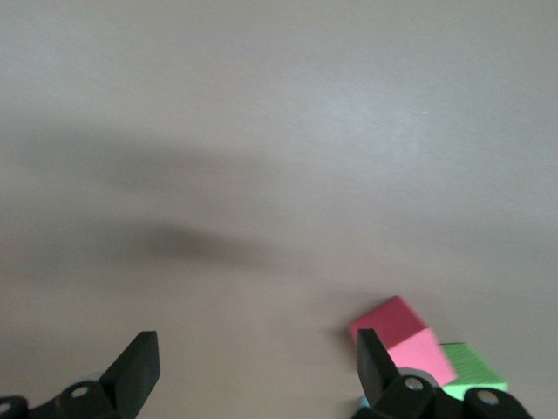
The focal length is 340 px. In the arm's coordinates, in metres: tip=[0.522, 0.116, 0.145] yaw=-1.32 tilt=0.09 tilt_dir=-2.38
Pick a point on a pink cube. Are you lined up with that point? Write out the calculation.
Pink cube: at (411, 344)
Where the gripper would land: (260, 243)
Offset right in the image ≈ 0.128 m
Offset up in the image ≈ -0.077 m
Image right, in the arm's axes = (cos(yaw), sin(yaw)) = (cos(-1.32), sin(-1.32)) = (0.248, -0.969)
Image up, in the arm's axes = (-sin(yaw), cos(yaw)) = (0.969, 0.248)
Move = offset right · image right + offset up · image up = 0.128 · (0.248, -0.969) + (-0.077) · (0.969, 0.248) = (-0.043, -0.143) m
Target = tip + move = (0.522, 0.116) + (-0.043, -0.143) = (0.479, -0.027) m
Length of the move = √((-0.043)² + (-0.143)²) = 0.149 m
Lined up (within 0.02 m)? 0.149 ≥ 0.02, so no
